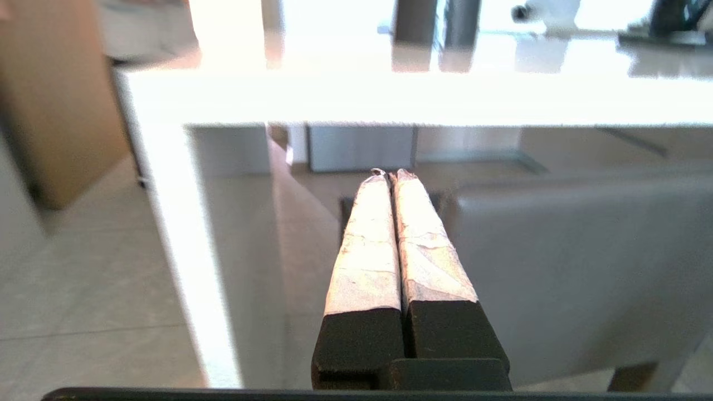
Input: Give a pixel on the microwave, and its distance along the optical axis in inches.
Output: No microwave in this image
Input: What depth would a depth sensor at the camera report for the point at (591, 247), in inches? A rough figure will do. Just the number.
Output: 12
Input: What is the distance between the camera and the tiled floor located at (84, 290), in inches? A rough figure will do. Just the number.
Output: 50
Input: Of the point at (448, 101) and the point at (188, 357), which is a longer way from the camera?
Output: point at (188, 357)
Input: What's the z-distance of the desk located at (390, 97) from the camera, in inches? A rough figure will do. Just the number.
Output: 12
